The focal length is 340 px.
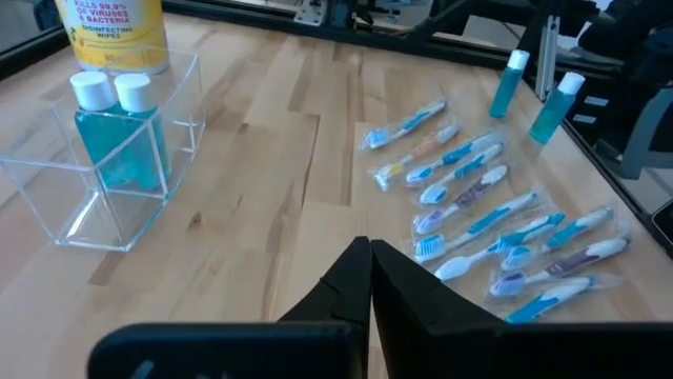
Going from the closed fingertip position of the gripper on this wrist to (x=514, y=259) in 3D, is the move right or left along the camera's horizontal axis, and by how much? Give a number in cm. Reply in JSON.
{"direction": "right", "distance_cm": 13.3}

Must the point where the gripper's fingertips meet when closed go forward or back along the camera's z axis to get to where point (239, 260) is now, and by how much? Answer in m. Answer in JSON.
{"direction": "forward", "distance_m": 0.147}

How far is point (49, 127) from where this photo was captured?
1.103 ft

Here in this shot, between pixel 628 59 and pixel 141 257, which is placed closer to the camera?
pixel 141 257

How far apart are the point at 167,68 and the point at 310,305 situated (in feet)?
1.64

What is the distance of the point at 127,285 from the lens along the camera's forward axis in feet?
0.75

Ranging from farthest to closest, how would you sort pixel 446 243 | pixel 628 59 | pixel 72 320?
pixel 628 59 > pixel 446 243 > pixel 72 320

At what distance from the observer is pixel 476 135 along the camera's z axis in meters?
0.46

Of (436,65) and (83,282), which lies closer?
(83,282)

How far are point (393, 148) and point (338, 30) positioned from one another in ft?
1.15

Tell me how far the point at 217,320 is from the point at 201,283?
0.03 m

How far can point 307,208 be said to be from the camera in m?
0.31

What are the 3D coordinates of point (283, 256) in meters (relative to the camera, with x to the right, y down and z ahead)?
(-0.043, 0.049, 0.266)

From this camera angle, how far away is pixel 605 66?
0.68 meters

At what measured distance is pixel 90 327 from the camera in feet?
0.67

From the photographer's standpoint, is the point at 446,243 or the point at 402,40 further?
the point at 402,40

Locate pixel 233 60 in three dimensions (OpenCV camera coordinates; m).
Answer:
(-0.159, -0.200, 0.514)

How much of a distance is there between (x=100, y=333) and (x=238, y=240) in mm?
104

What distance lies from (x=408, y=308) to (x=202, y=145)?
332mm

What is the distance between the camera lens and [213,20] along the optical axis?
0.63m

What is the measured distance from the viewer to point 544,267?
0.29m

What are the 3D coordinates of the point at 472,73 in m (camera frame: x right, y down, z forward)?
(0.249, -0.223, 0.632)

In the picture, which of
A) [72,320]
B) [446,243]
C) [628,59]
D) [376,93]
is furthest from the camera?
[628,59]

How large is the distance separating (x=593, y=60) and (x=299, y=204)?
2.413 ft

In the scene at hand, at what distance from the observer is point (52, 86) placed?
390 millimetres

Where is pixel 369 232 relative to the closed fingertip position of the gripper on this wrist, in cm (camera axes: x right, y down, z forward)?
(1.6, 1.5, 18.9)

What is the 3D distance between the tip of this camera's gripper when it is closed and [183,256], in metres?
0.19
